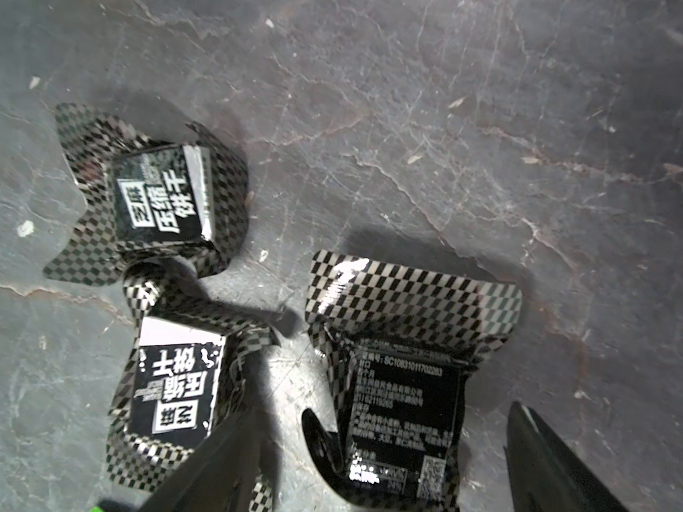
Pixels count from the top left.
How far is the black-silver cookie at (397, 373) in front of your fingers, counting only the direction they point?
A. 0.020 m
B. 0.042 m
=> A
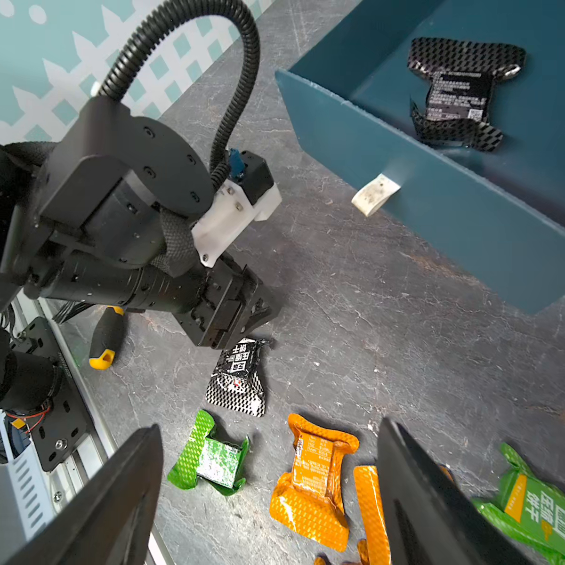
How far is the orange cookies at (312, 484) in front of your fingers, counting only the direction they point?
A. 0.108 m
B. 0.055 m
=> A
